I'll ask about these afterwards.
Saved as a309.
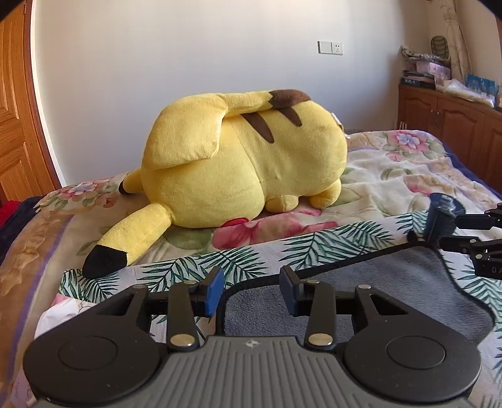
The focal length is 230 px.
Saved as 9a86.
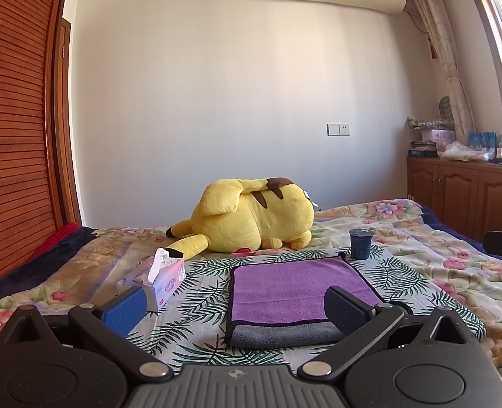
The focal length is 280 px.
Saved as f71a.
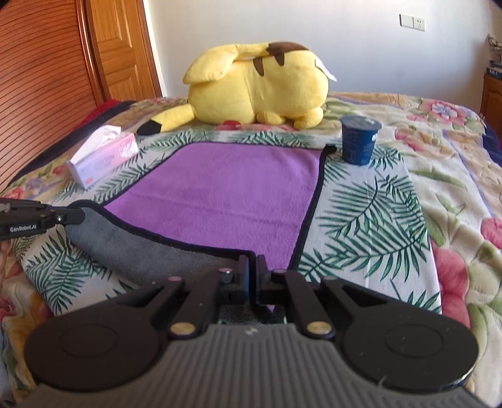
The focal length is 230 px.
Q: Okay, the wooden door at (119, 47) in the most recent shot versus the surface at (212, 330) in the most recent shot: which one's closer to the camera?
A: The surface at (212, 330) in the most recent shot
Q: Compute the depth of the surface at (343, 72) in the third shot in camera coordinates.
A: Around 122.0 centimetres
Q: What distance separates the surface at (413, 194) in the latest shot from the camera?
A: Around 26.9 centimetres
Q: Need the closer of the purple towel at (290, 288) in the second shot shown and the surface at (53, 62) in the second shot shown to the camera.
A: The purple towel at (290, 288) in the second shot shown
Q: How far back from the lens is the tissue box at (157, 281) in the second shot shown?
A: Around 47.6 centimetres
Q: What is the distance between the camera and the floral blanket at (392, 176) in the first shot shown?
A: Around 51.3 centimetres
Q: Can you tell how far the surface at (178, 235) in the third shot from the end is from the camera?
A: Around 37.1 centimetres
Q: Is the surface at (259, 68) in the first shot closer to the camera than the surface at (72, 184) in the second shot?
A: Yes
